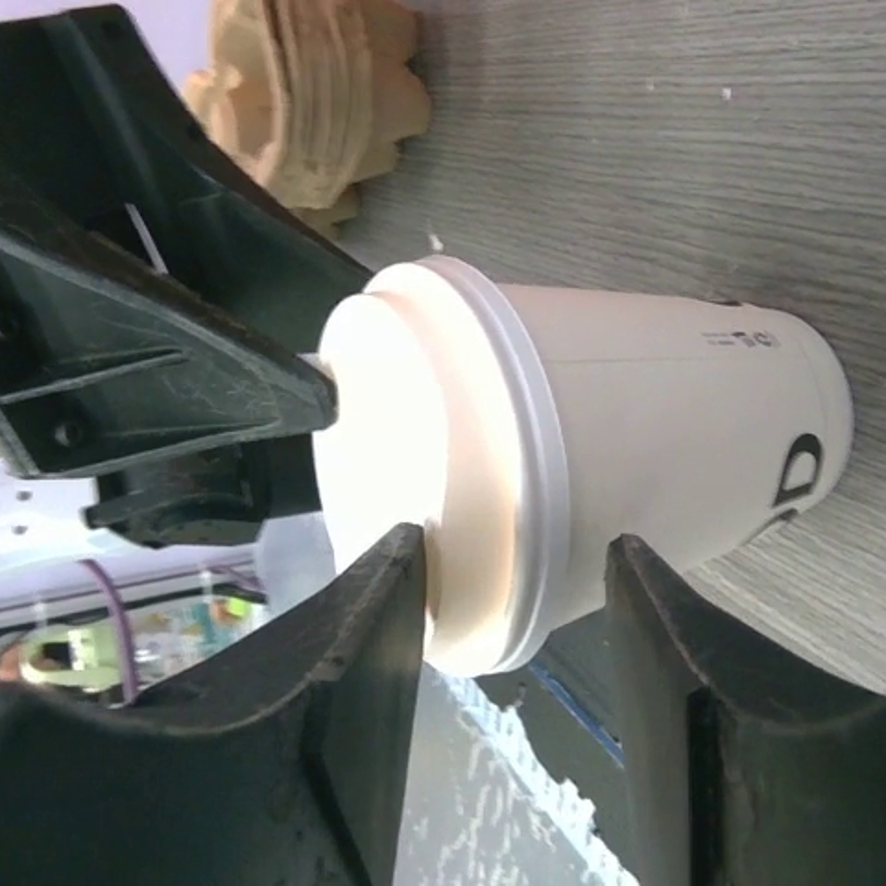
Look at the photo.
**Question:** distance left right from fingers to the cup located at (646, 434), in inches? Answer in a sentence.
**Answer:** I need to move sideways to line up with the cup located at (646, 434), and the move is 1.0 inches right.

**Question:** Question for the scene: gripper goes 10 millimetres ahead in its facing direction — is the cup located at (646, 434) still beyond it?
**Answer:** yep

